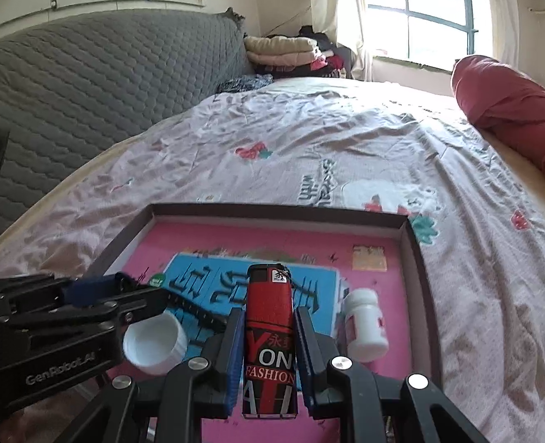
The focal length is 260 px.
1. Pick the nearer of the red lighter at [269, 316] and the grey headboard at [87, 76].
the red lighter
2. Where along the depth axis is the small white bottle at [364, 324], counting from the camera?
14.1 cm
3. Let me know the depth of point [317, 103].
71.0 cm
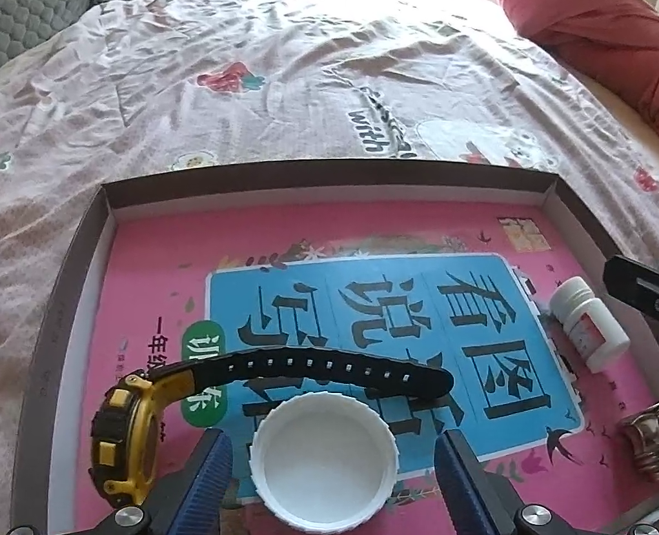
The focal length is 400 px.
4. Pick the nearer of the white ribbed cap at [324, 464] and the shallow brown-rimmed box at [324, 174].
the white ribbed cap
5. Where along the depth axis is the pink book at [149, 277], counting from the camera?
19.0 cm
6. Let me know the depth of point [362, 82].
39.6 cm
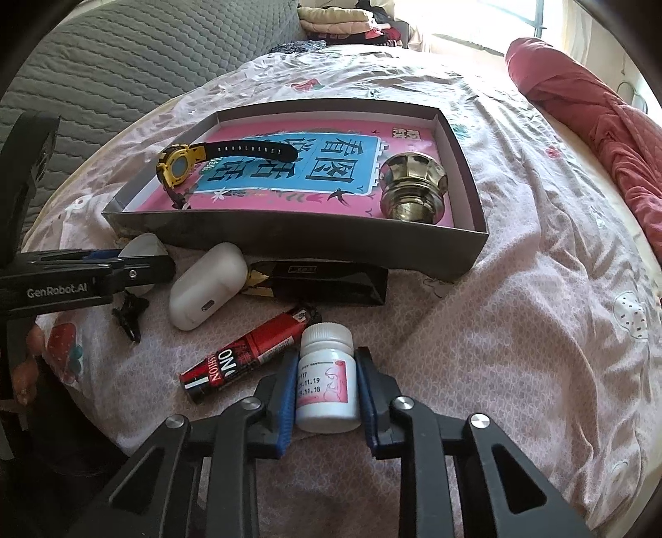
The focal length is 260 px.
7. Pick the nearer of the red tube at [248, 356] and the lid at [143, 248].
the red tube
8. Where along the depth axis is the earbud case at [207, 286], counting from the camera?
12.6 cm
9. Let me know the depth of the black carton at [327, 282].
13.0 cm
